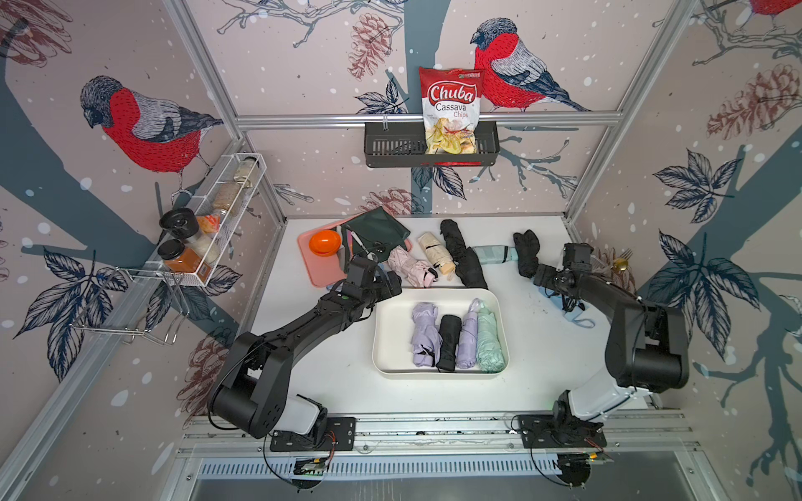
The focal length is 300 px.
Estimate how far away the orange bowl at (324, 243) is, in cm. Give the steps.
True size ≈ 10.8 cm
Edge pixels: (308, 243), (340, 243)
Size in the image = 340 - 308 = 32 px
Depth = focal length * true size / size in the image = 300 * 10.8 / 32 = 101.2 cm
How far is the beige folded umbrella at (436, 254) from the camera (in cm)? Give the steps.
True size ≈ 18.3 cm
Edge pixels: (421, 234), (452, 273)
Size in the image = sqrt((452 - 421)^2 + (273 - 234)^2) = 50 px
Depth = focal length * true size / size in the image = 300 * 18.3 / 50 = 109.8 cm
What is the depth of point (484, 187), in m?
1.206
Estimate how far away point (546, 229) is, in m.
1.213
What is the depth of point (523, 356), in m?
0.874
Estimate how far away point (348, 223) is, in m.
1.205
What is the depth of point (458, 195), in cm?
123.2
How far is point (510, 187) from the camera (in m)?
1.208
